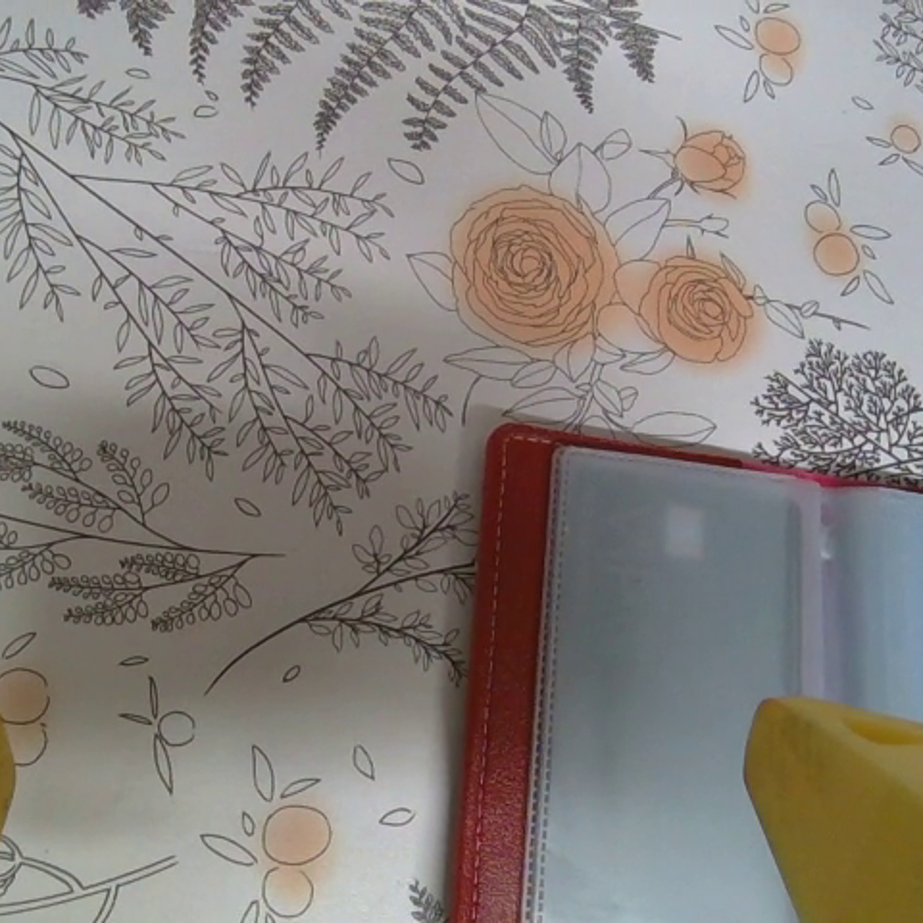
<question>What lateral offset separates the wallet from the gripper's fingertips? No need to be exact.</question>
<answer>right by 61 mm</answer>
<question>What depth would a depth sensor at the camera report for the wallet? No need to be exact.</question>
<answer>157 mm</answer>
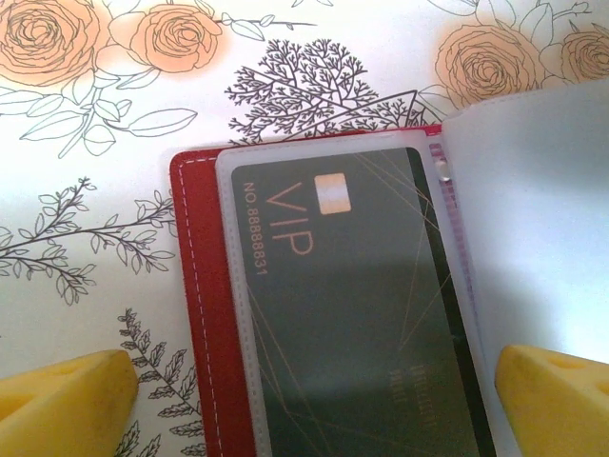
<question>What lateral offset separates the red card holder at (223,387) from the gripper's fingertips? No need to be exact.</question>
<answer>left by 23 mm</answer>
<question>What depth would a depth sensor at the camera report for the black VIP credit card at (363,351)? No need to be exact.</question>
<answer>92 mm</answer>
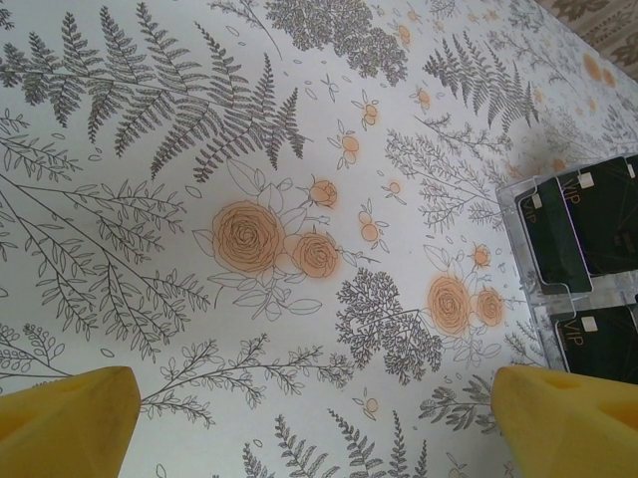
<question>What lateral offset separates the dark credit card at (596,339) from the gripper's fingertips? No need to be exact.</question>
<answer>right by 204 mm</answer>
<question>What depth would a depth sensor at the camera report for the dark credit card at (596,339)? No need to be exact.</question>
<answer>290 mm</answer>
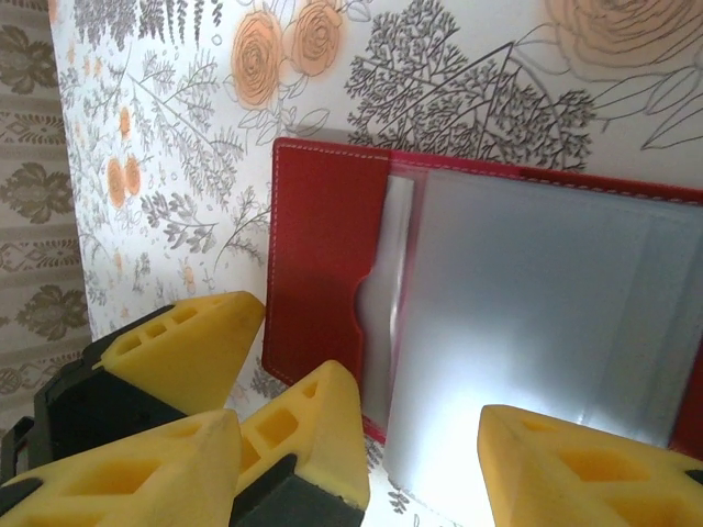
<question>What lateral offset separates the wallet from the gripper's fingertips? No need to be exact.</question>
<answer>right by 48 mm</answer>
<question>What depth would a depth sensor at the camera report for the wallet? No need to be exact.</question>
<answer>106 mm</answer>
